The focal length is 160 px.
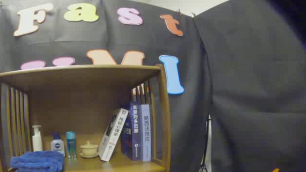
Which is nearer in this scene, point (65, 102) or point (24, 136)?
point (24, 136)

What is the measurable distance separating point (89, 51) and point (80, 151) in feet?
2.274

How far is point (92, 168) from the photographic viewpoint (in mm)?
456

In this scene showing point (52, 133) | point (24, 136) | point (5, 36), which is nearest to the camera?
point (24, 136)

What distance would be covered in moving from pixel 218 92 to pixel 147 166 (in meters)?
1.001

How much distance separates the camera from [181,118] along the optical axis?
1.053 metres

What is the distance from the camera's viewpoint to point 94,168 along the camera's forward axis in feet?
1.505

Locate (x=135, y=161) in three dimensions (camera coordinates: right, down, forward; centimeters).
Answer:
(-5.6, 34.7, 58.0)

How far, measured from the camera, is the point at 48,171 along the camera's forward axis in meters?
0.343

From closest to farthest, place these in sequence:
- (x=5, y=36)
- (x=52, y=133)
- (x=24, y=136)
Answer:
(x=24, y=136), (x=52, y=133), (x=5, y=36)

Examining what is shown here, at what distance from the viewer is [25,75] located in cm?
39.9

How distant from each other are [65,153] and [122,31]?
98.6 centimetres

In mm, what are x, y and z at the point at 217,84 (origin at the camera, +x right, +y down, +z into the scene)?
(557, -54, 1298)

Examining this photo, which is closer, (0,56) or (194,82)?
(0,56)

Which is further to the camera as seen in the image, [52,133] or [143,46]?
[143,46]

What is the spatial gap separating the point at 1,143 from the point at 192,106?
1103 mm

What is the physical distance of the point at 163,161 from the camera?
19.61 inches

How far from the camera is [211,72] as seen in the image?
134.7cm

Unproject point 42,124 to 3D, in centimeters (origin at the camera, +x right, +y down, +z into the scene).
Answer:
(-53.1, 19.6, 61.3)

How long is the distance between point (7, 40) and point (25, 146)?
2.737 feet

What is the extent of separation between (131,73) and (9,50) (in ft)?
2.698

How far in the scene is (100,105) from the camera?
30.76 inches

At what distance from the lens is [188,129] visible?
1065 millimetres
